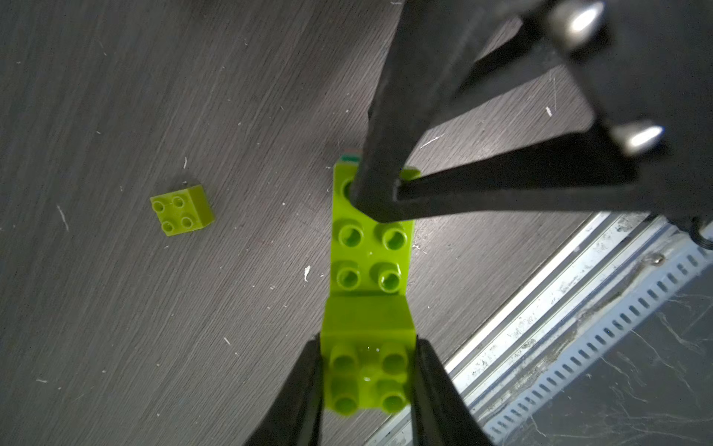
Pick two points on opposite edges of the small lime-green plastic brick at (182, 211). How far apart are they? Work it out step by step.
Actual size ≈ 3.1 cm
Edges: (177, 191), (188, 231)
Size in pixels = √((188 − 177)² + (231 − 191)²) = 41 px
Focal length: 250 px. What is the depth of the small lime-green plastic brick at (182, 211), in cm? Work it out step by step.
Depth = focal length × actual size / size in pixels = 250 × 3.1 / 41 = 18.9 cm
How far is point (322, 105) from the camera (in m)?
0.196
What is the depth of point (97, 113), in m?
0.194
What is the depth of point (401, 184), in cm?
7.6
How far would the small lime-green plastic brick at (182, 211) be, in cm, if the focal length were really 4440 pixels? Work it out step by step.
Depth = focal length × actual size / size in pixels = 4440 × 3.1 / 41 = 335.7 cm
